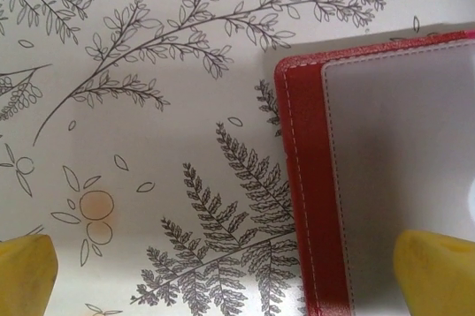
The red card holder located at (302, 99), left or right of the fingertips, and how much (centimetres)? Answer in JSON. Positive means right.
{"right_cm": 2.4}
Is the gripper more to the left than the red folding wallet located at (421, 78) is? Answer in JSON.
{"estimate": true}
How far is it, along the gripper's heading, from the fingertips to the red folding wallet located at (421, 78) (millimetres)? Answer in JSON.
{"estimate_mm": 30}
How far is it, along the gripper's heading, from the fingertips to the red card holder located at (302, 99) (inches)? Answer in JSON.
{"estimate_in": 1.2}
